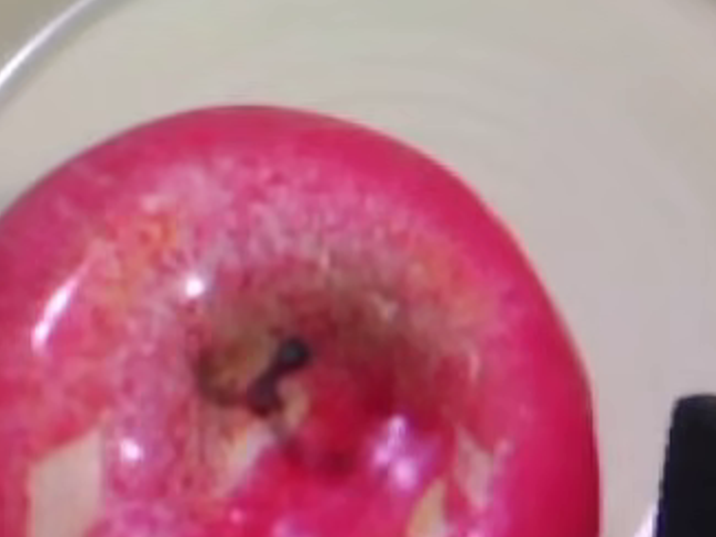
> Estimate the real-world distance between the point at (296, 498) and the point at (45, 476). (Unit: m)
approx. 0.02m
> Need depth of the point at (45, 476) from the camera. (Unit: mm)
approx. 98mm
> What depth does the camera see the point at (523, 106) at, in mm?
approx. 188mm
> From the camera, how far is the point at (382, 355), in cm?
approx. 10cm
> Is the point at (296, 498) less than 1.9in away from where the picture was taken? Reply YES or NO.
NO
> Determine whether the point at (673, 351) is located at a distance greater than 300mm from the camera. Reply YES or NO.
NO
